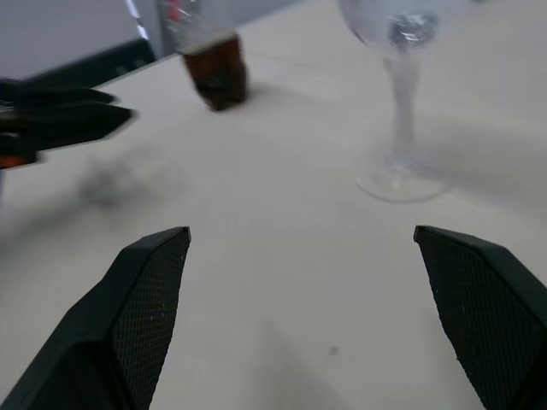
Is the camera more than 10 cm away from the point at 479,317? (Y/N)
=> N.
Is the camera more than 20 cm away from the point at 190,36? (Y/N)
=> Y.
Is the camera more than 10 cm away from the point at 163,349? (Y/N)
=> N.
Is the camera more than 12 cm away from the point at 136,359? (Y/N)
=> N.
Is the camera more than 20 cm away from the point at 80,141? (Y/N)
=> Y.
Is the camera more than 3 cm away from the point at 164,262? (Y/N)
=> Y.
